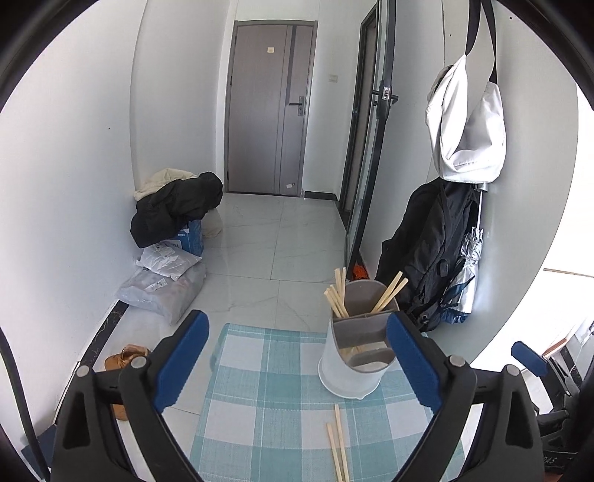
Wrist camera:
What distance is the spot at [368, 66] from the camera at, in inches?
The camera is 54.1 in from the spot at [368, 66].
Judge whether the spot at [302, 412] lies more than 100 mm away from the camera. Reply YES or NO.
YES
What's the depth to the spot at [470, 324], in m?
It's roughly 0.421 m from the lens.
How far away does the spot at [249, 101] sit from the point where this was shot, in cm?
The camera is 193.0 cm from the spot at [249, 101].
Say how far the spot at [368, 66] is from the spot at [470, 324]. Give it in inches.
About 78.9 in, straight-line.
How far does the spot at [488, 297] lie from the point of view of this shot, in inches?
That's 14.8 in.
